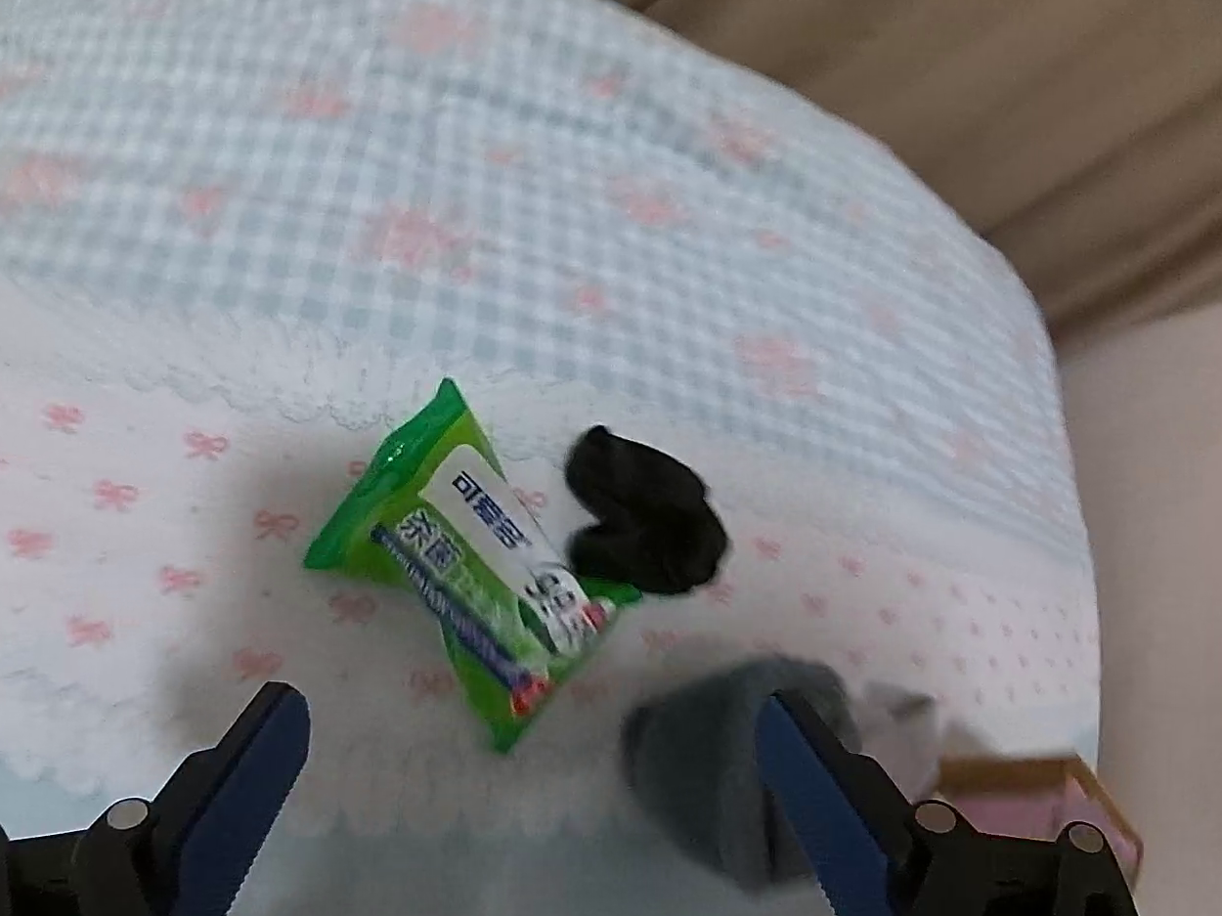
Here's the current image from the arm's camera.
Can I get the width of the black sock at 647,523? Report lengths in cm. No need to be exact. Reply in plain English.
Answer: The physical width of the black sock at 647,523 comes out to 6 centimeters.
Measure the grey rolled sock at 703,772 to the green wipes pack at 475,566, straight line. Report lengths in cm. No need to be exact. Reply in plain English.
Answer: The straight-line distance between the grey rolled sock at 703,772 and the green wipes pack at 475,566 is 10 centimeters.
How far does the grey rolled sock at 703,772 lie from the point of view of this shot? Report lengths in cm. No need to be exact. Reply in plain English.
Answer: The camera is separated from the grey rolled sock at 703,772 by 19 centimeters.
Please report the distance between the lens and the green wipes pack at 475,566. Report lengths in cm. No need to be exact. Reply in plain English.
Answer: From where the picture was taken, the green wipes pack at 475,566 is about 18 centimeters away.
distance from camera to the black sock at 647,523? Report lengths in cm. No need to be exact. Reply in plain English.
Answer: From where the picture was taken, the black sock at 647,523 is about 23 centimeters away.
